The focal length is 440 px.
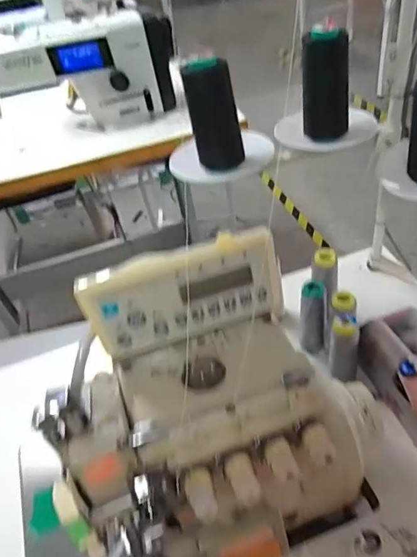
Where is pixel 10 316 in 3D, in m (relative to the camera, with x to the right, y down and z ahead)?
(-0.751, 0.172, 1.879)

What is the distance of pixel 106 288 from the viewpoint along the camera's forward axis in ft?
1.133

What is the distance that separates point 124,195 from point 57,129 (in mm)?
953

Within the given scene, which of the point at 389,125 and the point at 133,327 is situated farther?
the point at 389,125

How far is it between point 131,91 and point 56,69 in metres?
0.184

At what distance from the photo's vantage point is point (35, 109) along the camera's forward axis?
155.9 centimetres

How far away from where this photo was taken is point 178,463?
0.335 metres

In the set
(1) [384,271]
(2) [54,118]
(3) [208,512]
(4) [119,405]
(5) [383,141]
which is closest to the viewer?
(3) [208,512]

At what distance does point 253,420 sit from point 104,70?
1.239 meters

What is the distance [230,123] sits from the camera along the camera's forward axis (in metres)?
0.552

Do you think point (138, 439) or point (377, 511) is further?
point (377, 511)

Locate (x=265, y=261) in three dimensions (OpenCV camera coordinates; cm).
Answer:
(4.8, -1.1, 36.1)

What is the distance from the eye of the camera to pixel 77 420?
1.068ft

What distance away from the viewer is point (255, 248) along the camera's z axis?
1.171ft

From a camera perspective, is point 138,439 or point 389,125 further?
point 389,125

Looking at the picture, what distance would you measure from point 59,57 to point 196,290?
1159 mm

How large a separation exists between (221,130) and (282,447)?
0.372m

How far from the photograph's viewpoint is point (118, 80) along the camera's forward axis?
138.1 centimetres

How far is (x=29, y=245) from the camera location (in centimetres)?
270.3

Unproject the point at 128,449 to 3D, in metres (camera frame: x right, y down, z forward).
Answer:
(-0.058, 0.126, 0.318)

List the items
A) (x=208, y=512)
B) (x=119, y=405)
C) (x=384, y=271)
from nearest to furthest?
1. (x=208, y=512)
2. (x=119, y=405)
3. (x=384, y=271)

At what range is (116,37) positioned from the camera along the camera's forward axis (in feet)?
4.375

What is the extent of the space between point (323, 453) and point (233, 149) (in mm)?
375
